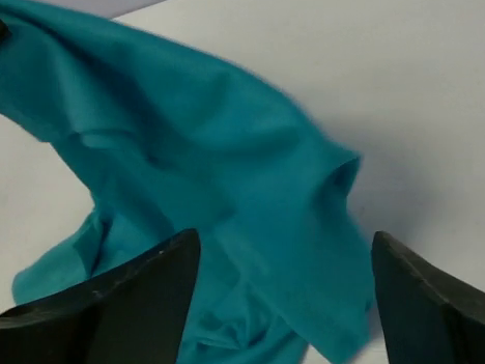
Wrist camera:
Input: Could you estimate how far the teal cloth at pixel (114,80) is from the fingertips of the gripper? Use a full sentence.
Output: The distance separating the teal cloth at pixel (114,80) from the fingertips is 6.3 inches.
